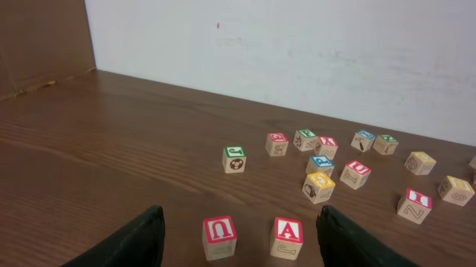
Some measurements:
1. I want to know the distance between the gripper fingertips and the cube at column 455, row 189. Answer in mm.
434 millimetres.
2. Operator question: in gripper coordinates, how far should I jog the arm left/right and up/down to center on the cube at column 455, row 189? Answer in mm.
Right by 333 millimetres, down by 167 millimetres.
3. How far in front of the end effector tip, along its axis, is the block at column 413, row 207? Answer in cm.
17.9 centimetres.
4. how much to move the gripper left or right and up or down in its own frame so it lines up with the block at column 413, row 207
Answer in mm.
Right by 238 millimetres, down by 162 millimetres.
